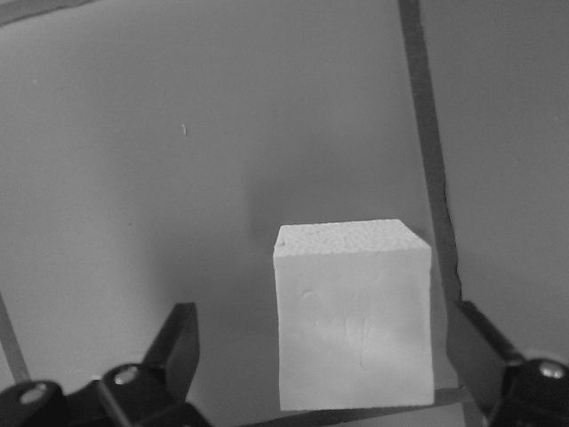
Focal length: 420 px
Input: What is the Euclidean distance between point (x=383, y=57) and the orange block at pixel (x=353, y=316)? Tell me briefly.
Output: Somewhere around 12.1 centimetres.
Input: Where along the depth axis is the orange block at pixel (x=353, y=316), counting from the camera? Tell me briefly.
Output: 15.6 centimetres from the camera.
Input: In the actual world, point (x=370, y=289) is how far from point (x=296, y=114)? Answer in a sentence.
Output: I get 9.5 centimetres.
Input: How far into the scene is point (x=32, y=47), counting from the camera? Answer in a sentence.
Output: It's 20.2 centimetres away.
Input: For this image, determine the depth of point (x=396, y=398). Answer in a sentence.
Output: The depth is 16.0 centimetres.
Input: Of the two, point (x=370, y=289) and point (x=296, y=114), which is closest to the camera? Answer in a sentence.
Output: Point (x=370, y=289) is closer to the camera.
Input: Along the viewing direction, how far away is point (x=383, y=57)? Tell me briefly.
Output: Somewhere near 19.7 centimetres.
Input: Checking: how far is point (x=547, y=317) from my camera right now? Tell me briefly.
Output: 21.5 centimetres or so.
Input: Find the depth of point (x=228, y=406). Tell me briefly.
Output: Depth: 23.0 centimetres.
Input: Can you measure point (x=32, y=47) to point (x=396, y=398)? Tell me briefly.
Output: About 23.0 centimetres, straight-line.
